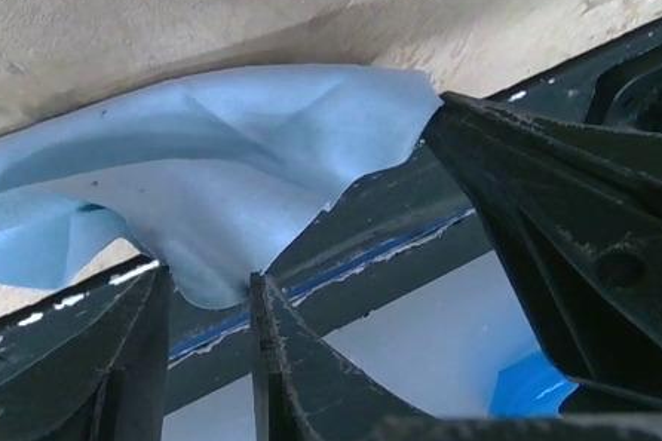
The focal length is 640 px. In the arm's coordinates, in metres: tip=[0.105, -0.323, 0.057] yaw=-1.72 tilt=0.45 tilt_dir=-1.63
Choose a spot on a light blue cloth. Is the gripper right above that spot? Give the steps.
Light blue cloth: at (199, 165)
Going straight down, the gripper lands at: (185, 235)
Gap right in the picture ≈ 0.010 m
Gap up in the picture ≈ 0.005 m
Picture right, in the arm's axes = (cos(yaw), sin(yaw)) = (cos(-1.72), sin(-1.72)) = (-0.149, -0.989)
Picture up, in the arm's axes = (-sin(yaw), cos(yaw)) = (0.989, -0.149)
Move = gap right × picture right + gap up × picture up = 0.010 × (-0.149, -0.989) + 0.005 × (0.989, -0.149) = (0.003, -0.011) m
Goal = tip + move = (0.105, -0.323) + (0.003, -0.011) = (0.108, -0.334) m
Length of the move = √(0.003² + (-0.011)²) = 0.011 m
Lined up (within 0.02 m)? 0.011 < 0.02, so yes
